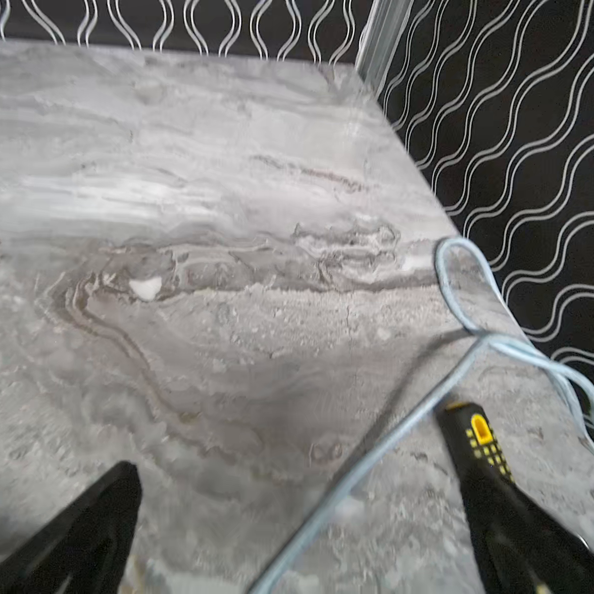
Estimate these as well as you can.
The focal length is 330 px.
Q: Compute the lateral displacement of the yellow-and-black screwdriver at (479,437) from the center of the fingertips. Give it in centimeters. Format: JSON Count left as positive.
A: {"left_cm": -10.8}
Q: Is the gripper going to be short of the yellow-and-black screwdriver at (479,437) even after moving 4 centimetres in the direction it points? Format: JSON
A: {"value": true}
